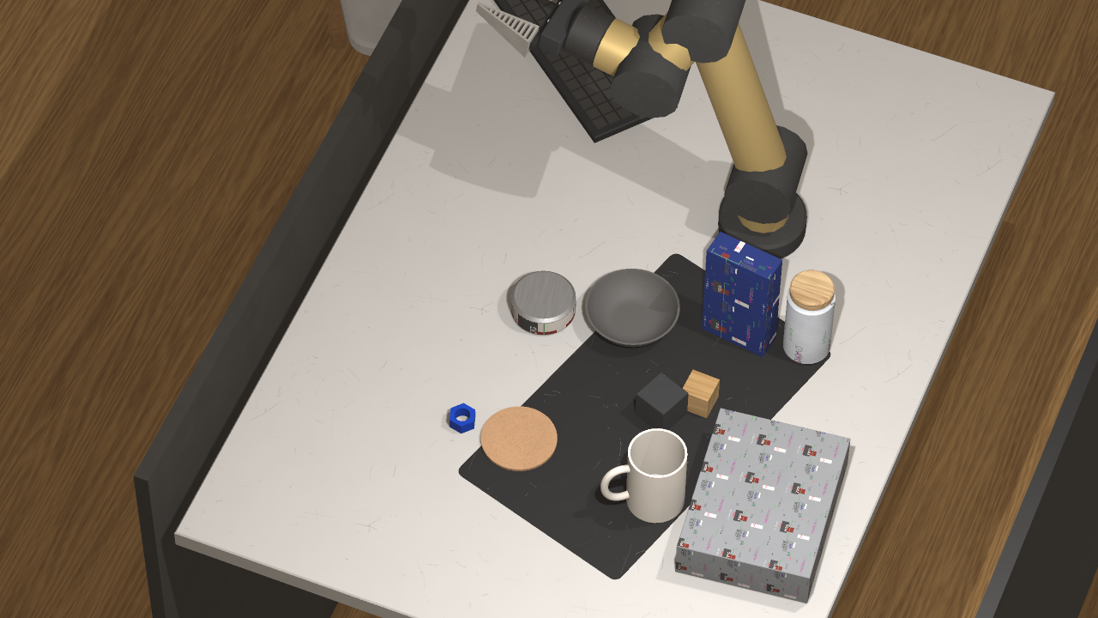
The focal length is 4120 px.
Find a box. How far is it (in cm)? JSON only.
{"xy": [741, 293], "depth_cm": 531.3}
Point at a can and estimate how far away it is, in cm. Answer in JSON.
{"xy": [543, 302], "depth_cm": 540.2}
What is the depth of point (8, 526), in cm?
629.6
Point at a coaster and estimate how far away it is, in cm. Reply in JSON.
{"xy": [519, 439], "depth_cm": 531.1}
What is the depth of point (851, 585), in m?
6.24
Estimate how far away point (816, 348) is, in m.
5.36
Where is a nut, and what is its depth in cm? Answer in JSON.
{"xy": [464, 412], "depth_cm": 533.1}
